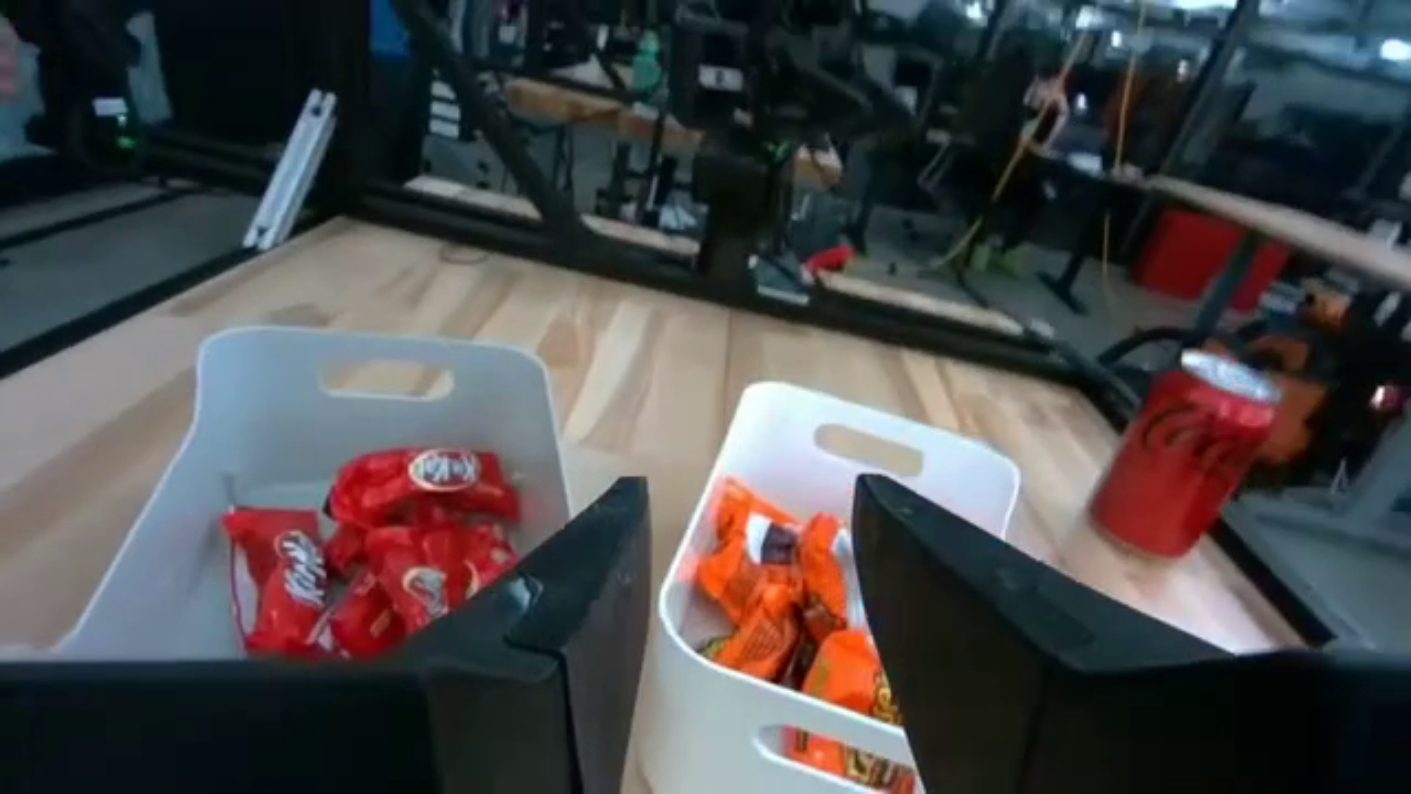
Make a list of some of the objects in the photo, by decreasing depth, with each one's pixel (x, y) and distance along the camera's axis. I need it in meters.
1. red plastic bin: [1185, 250]; 4.253 m
2. red soda can: [1202, 424]; 0.410 m
3. orange candy packet: [757, 550]; 0.343 m
4. white plastic bin: [265, 431]; 0.320 m
5. orange candy packet: [832, 603]; 0.289 m
6. red candy packet: [380, 488]; 0.284 m
7. red candy packet: [488, 554]; 0.283 m
8. orange candy packet: [768, 638]; 0.282 m
9. red candy packet: [345, 548]; 0.282 m
10. red candy packet: [281, 550]; 0.275 m
11. orange candy packet: [845, 671]; 0.260 m
12. red candy packet: [419, 585]; 0.259 m
13. red candy packet: [364, 620]; 0.249 m
14. white plastic bin: [706, 728]; 0.217 m

